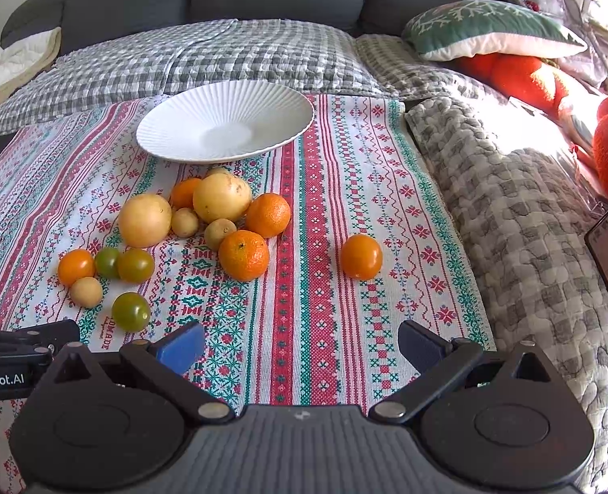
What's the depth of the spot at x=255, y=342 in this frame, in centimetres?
Approximately 18.9cm.
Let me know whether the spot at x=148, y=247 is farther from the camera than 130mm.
yes
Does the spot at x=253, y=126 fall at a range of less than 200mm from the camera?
no
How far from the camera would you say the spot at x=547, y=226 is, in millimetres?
It's 205mm away.
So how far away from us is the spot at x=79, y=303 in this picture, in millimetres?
Depth: 188mm.
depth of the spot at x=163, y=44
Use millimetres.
About 474mm.
